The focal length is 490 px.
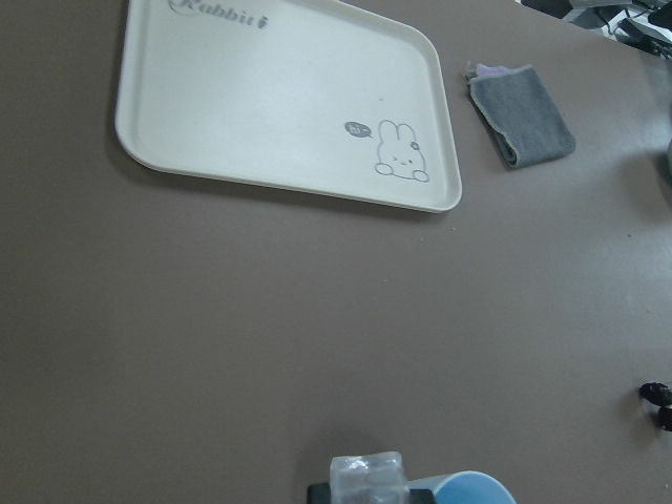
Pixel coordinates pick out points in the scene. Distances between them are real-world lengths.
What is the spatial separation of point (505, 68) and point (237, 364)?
491mm

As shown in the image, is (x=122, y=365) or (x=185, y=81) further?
(x=185, y=81)

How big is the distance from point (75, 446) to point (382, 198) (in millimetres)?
282

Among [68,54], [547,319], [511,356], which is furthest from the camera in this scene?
[547,319]

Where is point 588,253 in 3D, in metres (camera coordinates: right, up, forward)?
(0.283, 0.001, 0.547)

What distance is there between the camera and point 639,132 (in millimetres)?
726

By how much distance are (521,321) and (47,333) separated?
1.247ft

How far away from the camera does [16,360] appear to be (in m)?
0.259

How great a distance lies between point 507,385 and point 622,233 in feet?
0.998

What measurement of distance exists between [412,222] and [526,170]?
196 millimetres

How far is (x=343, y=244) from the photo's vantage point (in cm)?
39.1

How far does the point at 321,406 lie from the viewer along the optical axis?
331mm

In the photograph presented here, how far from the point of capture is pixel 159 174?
33.8cm

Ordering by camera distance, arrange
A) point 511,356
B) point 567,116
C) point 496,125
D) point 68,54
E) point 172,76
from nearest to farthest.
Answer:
point 68,54 < point 172,76 < point 511,356 < point 496,125 < point 567,116

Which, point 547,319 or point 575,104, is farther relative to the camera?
point 575,104

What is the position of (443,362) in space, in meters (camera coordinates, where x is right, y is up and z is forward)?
(0.086, -0.087, 0.394)

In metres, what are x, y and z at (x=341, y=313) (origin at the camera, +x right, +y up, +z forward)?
(0.004, -0.044, 0.366)

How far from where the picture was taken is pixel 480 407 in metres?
0.394

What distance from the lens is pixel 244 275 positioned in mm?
340

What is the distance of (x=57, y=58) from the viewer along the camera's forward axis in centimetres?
33.3

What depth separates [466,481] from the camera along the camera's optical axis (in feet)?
0.954

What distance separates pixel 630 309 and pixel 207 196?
0.476 m
